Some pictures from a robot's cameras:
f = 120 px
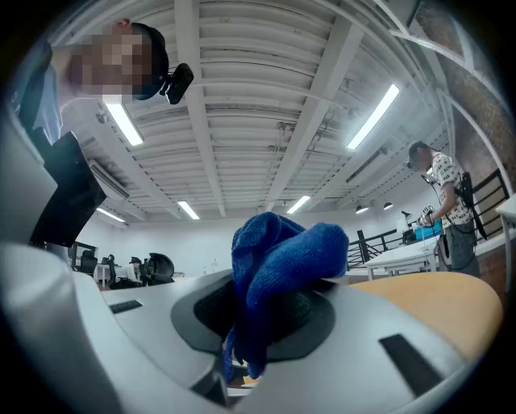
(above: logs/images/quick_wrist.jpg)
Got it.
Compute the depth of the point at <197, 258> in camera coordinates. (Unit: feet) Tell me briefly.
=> Roughly 10.8 feet.
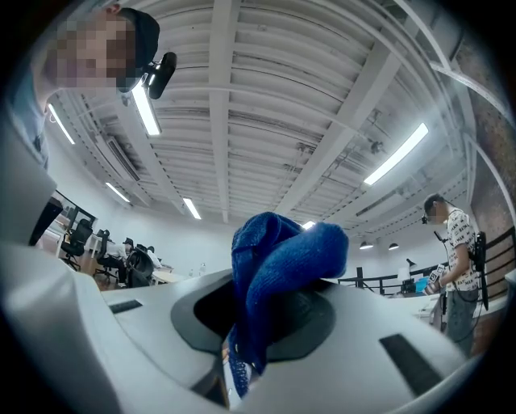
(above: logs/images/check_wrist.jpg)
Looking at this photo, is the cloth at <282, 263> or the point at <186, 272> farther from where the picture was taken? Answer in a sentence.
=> That's the point at <186, 272>.
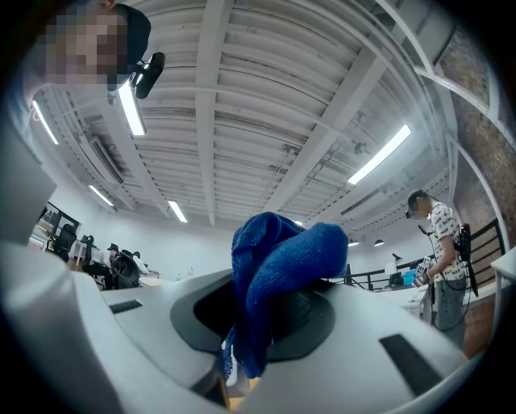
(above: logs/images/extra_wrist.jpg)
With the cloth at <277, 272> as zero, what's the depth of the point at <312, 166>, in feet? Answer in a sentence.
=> The point at <312, 166> sits 5.5 feet further back.
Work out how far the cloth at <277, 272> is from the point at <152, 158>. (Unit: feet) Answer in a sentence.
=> My estimate is 10.0 feet.
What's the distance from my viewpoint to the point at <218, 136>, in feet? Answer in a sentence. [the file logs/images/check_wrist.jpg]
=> Its depth is about 5.0 feet.
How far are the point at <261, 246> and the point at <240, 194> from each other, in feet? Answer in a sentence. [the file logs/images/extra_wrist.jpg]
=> They're about 9.5 feet apart.
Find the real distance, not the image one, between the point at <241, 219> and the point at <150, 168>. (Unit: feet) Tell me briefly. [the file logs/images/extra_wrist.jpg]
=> Approximately 9.7 feet.
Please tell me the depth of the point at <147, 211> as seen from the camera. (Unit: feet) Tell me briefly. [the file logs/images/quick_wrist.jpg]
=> 11.7 feet.
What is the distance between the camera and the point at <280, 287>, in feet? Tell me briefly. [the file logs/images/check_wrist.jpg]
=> Around 0.2 feet.
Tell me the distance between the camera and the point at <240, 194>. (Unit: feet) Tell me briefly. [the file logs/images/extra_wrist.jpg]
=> Approximately 9.6 feet.
